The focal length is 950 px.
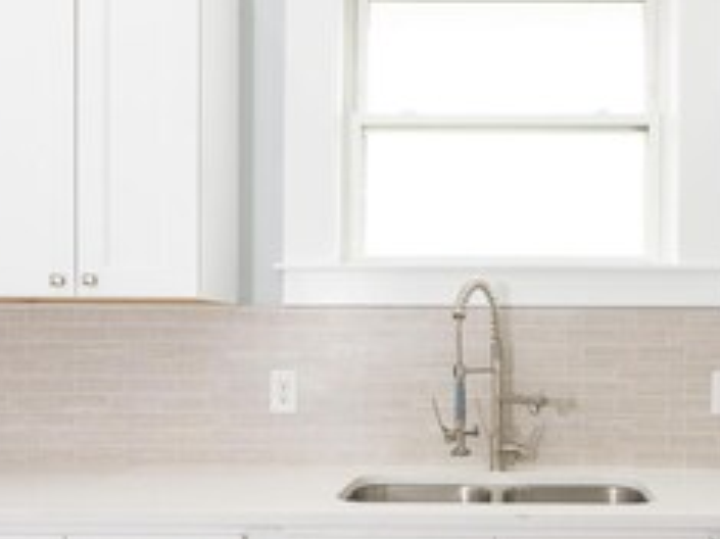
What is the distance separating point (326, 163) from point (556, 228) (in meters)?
0.69

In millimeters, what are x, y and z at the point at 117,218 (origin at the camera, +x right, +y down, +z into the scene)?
(-576, -114, 2453)

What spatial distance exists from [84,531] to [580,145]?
1.70 metres

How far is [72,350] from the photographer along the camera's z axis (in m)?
2.83

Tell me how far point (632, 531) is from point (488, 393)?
2.51ft

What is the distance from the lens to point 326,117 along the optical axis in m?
2.75

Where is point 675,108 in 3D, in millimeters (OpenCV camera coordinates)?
(896, -450, 2624)

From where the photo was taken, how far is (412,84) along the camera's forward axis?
2878 millimetres

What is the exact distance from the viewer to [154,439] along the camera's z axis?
2781mm

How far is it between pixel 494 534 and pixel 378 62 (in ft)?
4.97

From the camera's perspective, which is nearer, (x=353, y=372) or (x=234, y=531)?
(x=234, y=531)

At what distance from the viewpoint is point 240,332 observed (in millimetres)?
2767

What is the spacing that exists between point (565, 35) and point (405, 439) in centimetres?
128

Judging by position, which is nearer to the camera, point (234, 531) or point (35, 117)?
point (234, 531)

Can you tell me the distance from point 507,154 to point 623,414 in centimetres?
84

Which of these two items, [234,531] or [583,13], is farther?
[583,13]

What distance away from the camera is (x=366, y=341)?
8.91 feet

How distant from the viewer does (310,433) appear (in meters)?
2.71

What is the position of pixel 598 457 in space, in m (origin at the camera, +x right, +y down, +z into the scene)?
(0.68, 0.53, 2.58)

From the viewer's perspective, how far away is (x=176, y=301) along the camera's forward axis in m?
2.51

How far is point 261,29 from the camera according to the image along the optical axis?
111 inches
